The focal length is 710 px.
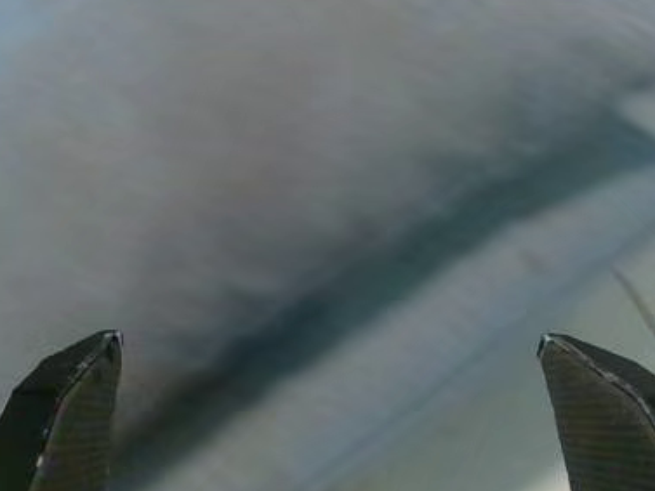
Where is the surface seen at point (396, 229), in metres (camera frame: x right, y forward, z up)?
(0.030, 0.317, 0.007)

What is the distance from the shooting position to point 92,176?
0.319 meters

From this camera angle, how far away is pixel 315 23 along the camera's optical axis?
0.312m

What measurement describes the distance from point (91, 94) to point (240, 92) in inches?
3.40

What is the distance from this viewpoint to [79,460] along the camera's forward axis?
0.283ft

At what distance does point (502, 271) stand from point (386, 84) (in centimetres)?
11.5

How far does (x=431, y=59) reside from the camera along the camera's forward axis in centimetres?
30.0

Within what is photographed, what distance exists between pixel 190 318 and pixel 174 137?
0.263ft

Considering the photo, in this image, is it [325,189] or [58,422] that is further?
[325,189]

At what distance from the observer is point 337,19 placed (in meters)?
0.309

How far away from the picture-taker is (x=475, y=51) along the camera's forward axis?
30.4cm

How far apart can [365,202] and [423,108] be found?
0.045 meters

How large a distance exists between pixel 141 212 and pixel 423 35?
0.141 meters

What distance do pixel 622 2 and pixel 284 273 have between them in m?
0.194

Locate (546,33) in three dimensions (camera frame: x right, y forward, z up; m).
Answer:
(0.093, 0.312, 0.091)

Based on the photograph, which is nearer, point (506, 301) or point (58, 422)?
point (58, 422)

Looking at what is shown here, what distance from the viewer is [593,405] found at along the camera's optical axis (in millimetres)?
99

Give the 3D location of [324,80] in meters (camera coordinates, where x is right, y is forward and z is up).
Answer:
(-0.002, 0.300, 0.070)

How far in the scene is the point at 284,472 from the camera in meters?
0.355

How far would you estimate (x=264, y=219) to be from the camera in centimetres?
29.9

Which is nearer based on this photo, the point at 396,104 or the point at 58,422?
the point at 58,422
